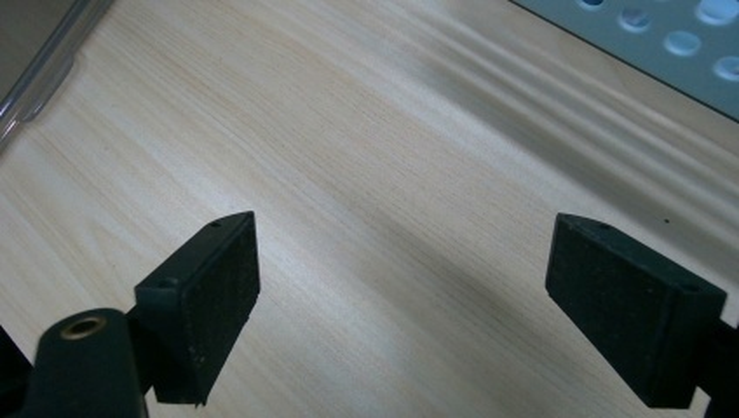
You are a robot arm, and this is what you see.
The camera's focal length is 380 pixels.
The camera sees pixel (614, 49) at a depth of 13 centimetres.
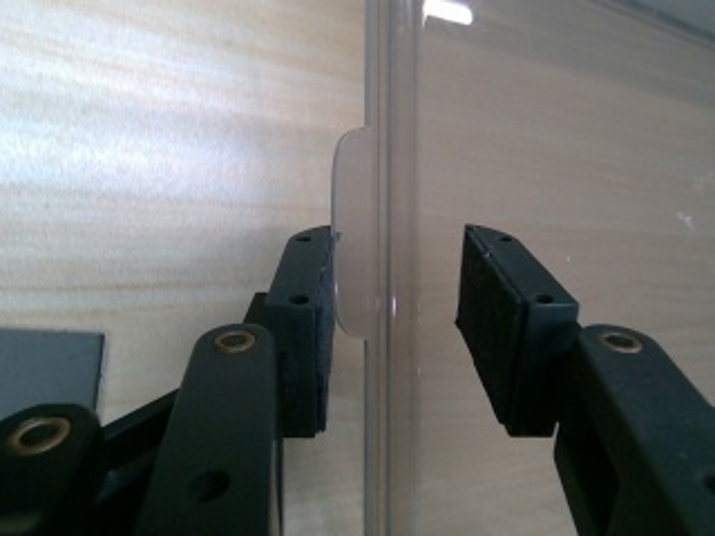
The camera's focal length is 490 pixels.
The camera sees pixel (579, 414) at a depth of 7 centimetres.
